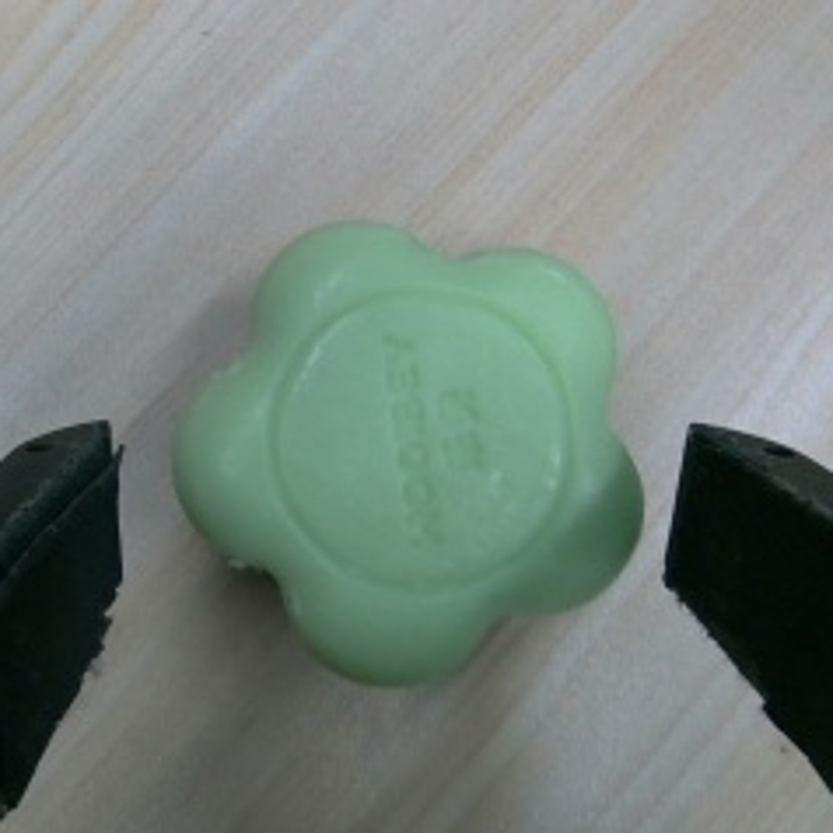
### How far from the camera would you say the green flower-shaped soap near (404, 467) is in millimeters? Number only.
97

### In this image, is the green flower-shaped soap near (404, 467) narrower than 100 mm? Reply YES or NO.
YES.

